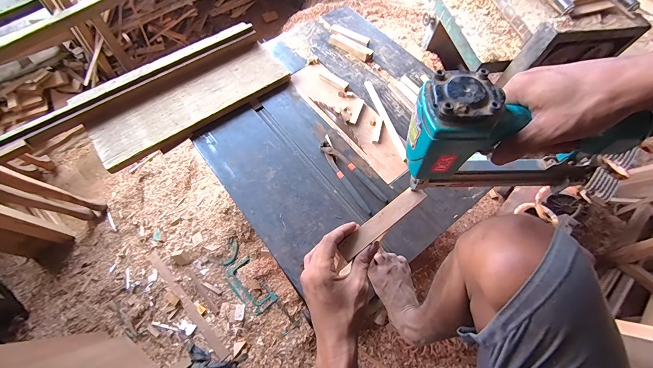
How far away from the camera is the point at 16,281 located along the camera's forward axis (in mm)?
1366

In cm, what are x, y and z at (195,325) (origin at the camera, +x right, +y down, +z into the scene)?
(-53.2, 57.6, 120.6)

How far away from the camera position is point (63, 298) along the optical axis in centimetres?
127.4

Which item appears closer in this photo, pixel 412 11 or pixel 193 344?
pixel 193 344

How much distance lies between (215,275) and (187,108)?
0.755 meters

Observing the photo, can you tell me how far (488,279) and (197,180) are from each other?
4.788ft

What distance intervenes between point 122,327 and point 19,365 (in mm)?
512

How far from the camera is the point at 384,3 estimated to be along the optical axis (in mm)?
2312

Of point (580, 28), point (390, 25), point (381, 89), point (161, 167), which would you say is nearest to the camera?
point (381, 89)

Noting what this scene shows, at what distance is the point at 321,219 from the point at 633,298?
1.593 meters

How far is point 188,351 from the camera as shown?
1.175 metres

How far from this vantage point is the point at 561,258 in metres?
0.261

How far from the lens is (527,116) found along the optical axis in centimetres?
26.0

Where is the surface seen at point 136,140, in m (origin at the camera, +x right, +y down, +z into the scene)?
(-0.484, -0.111, 0.756)

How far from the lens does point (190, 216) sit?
4.508 feet

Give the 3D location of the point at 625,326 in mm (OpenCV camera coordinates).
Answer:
(788, 374, 781)

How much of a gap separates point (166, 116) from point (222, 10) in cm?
162.9

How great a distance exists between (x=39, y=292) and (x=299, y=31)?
5.229 feet

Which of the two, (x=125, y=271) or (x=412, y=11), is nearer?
(x=125, y=271)

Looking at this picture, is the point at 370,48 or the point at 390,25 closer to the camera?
the point at 370,48

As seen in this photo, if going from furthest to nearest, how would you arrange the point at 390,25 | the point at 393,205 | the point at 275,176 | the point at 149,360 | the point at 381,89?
the point at 390,25 → the point at 149,360 → the point at 381,89 → the point at 275,176 → the point at 393,205

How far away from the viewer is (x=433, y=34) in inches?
64.51

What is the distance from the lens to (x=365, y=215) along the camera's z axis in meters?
0.706
